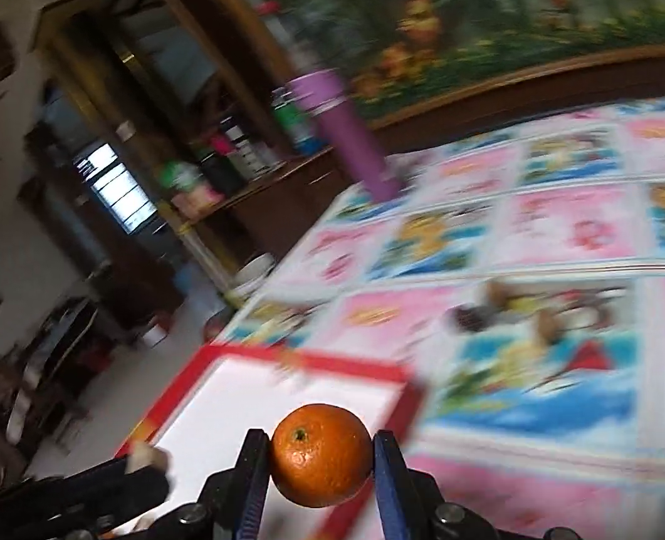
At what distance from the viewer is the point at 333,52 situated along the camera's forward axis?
1.333 meters

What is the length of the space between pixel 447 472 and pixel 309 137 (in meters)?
1.501

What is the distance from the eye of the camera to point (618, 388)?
6.23 inches

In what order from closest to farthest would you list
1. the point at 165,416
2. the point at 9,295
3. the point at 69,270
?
the point at 165,416 → the point at 9,295 → the point at 69,270

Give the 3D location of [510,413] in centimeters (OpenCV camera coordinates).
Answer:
(10.1, 7.6, 18.8)

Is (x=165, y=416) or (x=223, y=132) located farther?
(x=223, y=132)

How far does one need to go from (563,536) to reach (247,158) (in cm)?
195.0

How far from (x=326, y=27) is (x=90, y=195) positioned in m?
2.988

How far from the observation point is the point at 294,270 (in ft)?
1.674

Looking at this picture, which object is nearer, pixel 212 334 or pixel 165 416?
pixel 165 416

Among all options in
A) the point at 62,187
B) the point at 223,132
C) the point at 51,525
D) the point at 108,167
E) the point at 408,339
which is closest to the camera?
the point at 51,525

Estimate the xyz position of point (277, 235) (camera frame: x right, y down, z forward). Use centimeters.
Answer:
(-25.6, -16.6, 180.0)

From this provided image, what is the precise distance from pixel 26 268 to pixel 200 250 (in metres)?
3.420

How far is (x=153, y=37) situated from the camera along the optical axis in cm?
351.4

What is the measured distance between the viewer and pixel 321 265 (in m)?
0.498

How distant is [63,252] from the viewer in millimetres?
4148

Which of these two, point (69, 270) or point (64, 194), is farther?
point (69, 270)

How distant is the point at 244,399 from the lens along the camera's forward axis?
0.325 metres

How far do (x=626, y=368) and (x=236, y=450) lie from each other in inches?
11.03

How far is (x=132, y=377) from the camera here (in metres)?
2.849

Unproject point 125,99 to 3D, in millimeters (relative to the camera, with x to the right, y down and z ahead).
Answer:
(-1160, -1047, 1855)

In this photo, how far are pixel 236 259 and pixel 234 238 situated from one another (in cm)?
13.0

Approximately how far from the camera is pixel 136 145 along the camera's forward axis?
193.6 centimetres
